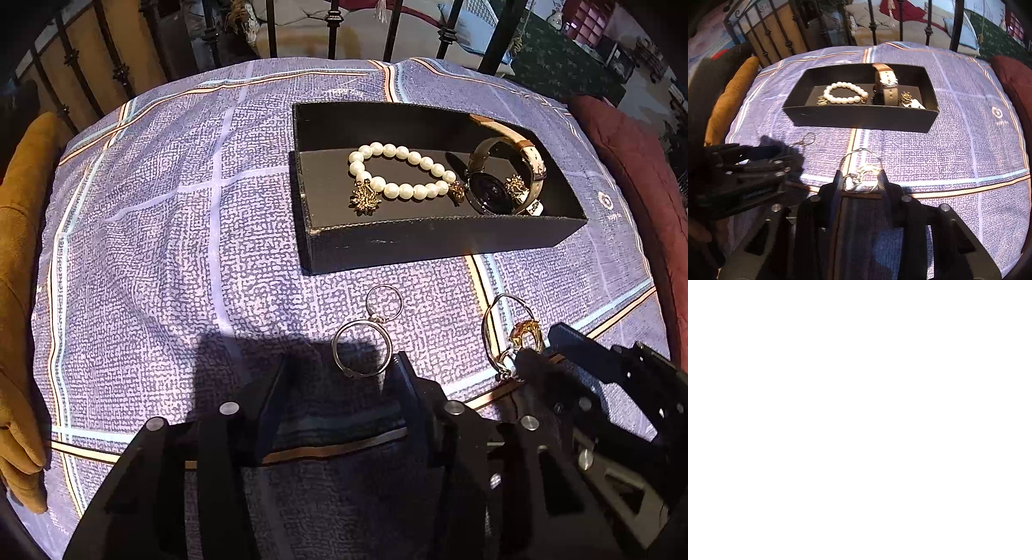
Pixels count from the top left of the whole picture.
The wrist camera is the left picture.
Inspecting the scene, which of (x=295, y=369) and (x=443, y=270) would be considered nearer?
(x=295, y=369)

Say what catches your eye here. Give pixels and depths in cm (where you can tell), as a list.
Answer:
- gold-stone ring [521,333]
- black tray [430,245]: 12.9 cm
- cloth [172,215]: 13.6 cm
- ochre cushion [22,257]
- black metal railing [335,25]
- pearl bracelet [399,172]

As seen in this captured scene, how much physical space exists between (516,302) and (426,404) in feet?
0.367

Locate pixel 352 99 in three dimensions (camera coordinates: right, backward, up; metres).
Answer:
(0.007, -0.182, 0.162)

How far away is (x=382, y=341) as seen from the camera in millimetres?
128

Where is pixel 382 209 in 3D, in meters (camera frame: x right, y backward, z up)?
(0.024, -0.153, 0.049)

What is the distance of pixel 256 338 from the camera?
0.120m

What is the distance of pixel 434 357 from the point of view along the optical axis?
127mm

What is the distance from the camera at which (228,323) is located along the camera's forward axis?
0.395 feet

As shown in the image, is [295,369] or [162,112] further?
[162,112]

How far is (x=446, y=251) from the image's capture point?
14.0cm

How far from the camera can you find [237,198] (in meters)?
0.143

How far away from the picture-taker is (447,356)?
5.03 inches

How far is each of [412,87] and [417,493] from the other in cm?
32.7

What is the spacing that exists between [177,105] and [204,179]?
13.4 cm

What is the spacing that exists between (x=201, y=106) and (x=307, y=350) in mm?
239

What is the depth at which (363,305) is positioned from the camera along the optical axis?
13.3 cm

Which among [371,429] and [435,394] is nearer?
[435,394]
